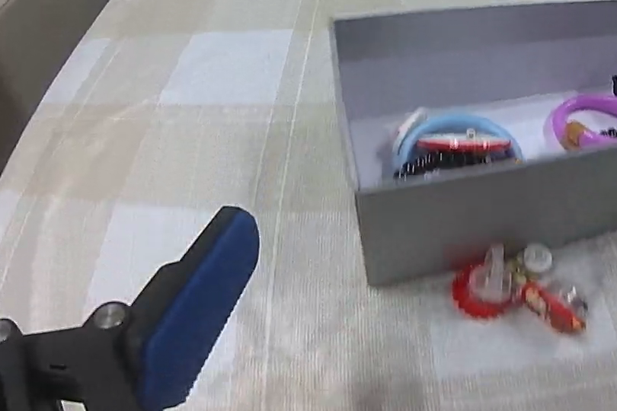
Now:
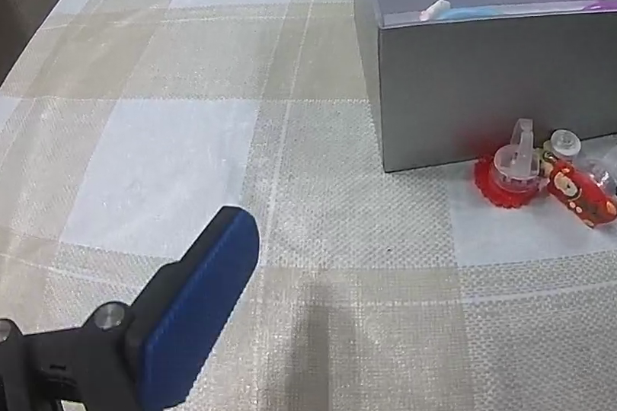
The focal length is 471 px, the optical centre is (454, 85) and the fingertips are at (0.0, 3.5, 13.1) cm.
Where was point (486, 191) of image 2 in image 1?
[463, 305]
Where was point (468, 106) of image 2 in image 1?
[444, 235]
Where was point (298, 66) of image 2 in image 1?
[286, 175]
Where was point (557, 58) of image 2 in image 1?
[528, 194]
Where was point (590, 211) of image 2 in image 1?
[558, 323]
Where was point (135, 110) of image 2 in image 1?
[134, 215]
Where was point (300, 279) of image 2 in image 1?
[297, 388]
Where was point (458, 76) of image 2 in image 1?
[433, 218]
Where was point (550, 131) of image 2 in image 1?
[523, 244]
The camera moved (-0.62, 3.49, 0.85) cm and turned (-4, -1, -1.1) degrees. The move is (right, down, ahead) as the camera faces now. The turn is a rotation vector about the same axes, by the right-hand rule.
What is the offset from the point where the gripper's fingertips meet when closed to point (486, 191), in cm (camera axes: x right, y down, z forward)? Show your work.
In image 1: (463, 305)
Lens distortion: too large to triangulate
Depth ≈ 16.0 cm
Right of the camera = (x − centre x) × depth / focal length = (486 − 454) × 16.0 / 471 = 1.1 cm
Down from the camera = (y − centre y) × depth / focal length = (191 − 85) × 16.0 / 471 = 3.6 cm
From the fingertips = (right, down, depth) − fingertips = (1.1, 3.6, 16.0) − (0.0, 3.5, 13.1) = (1.1, 0.1, 2.9) cm
Between the fingers? no
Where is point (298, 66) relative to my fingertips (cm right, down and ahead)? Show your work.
In image 1: (286, 175)
Lens distortion: too large to triangulate
Depth ≈ 20.1 cm
Right of the camera ≈ -6.9 cm
Down from the camera ≈ -0.8 cm
From the fingertips = (right, down, depth) − fingertips = (-6.9, -0.8, 20.1) − (0.0, 3.5, 13.1) = (-6.9, -4.3, 7.0) cm
Between the fingers? no
